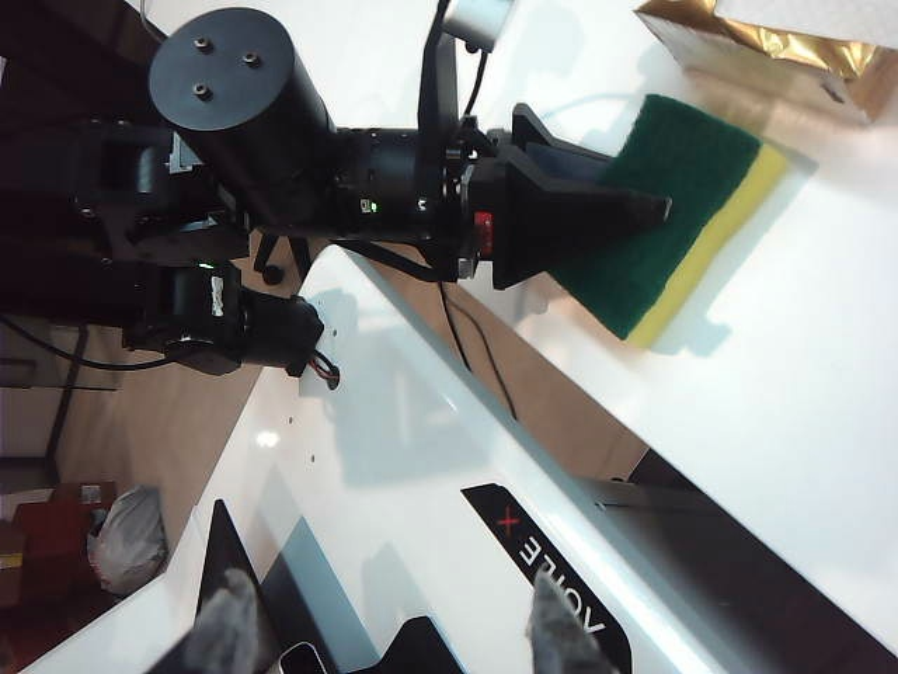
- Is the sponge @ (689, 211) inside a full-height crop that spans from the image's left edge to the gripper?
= no
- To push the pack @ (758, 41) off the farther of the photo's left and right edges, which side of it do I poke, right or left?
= right
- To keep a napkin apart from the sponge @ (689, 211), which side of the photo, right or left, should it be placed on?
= left
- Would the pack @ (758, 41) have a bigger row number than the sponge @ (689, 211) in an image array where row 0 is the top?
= no
